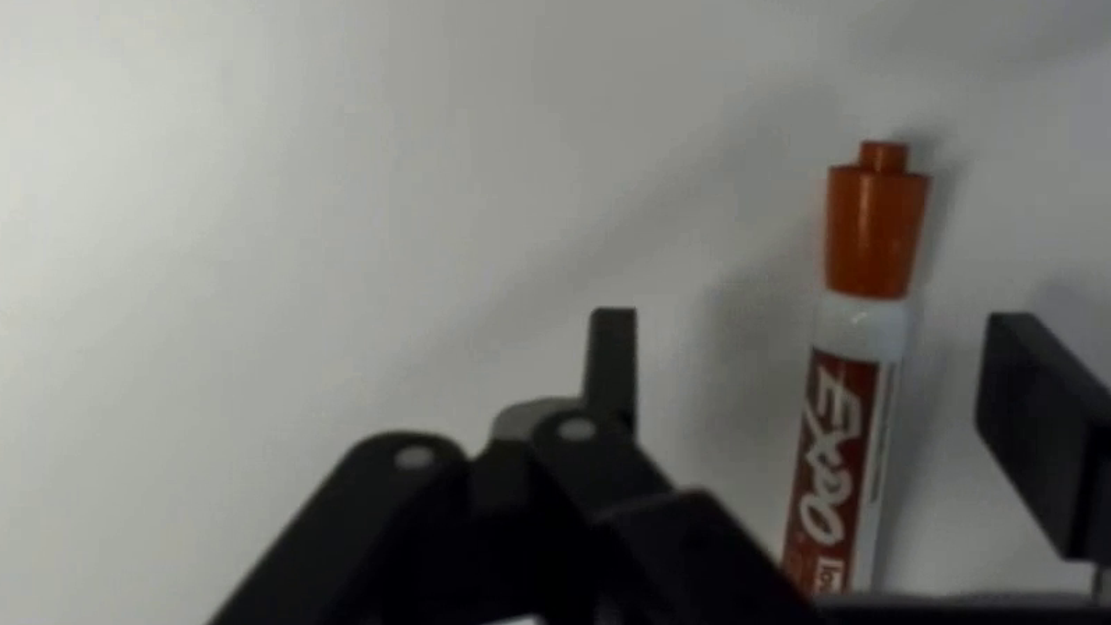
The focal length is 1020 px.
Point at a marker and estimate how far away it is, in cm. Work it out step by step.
Pixel: (856, 349)
Opposite edges: (808, 363), (901, 374)
Apparent span = √((901 − 808)² + (374 − 363)²) = 94 px
Physical span ≈ 1.7 cm
Depth = focal length × physical span ÷ apparent span = 1020 × 1.7 ÷ 94 = 18.4 cm
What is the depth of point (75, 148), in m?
0.201
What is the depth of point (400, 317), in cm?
20.4
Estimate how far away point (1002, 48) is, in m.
0.194
